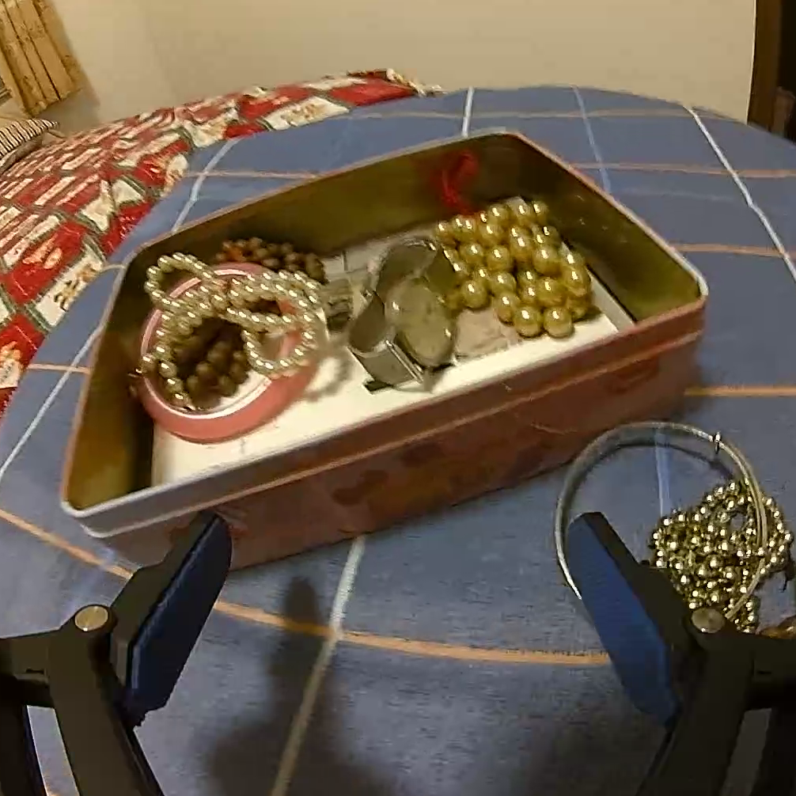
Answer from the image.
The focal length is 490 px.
Q: Is the watch too wide to fit between the fingers when they open to 8cm? (Y/N)
A: N.
Q: To end up at the blue checked cloth at 411,695, does the watch have to move farther from the camera or closer to it?
A: Closer.
Q: Image-space vertical direction needed to move the blue checked cloth at 411,695 onto the watch: up or down?
A: Up.
